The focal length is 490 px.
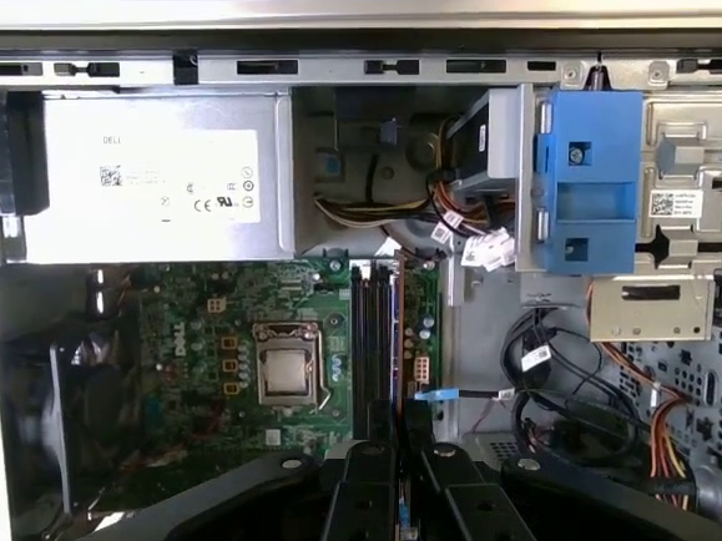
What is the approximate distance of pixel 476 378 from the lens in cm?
40.7

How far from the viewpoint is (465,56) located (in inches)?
8.61

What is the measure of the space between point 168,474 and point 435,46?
1.115 feet

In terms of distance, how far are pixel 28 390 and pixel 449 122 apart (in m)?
0.30

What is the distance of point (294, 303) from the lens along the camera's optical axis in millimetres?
383

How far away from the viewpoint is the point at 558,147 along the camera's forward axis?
0.724 ft

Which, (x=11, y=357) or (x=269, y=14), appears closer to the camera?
(x=269, y=14)

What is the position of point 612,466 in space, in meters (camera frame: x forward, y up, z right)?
(0.340, -0.138, 0.177)

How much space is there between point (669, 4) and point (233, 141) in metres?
0.20

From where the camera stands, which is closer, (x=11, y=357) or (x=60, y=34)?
(x=60, y=34)

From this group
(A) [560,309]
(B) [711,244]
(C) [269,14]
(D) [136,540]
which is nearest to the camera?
(D) [136,540]

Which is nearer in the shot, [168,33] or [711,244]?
[168,33]

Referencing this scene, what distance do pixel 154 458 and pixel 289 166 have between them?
0.29 metres

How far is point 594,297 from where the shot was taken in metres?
0.24

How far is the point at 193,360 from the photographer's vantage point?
387 mm

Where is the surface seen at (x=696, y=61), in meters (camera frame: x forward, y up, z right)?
(0.220, 0.093, 0.149)

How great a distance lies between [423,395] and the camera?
1.207 feet

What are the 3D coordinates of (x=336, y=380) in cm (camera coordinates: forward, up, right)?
(38.9, -8.8, -2.0)

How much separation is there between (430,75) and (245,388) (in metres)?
0.28

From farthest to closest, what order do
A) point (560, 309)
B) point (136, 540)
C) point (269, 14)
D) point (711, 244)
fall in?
point (560, 309), point (711, 244), point (269, 14), point (136, 540)

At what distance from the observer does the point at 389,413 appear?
0.490 feet

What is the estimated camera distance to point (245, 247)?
23.6cm
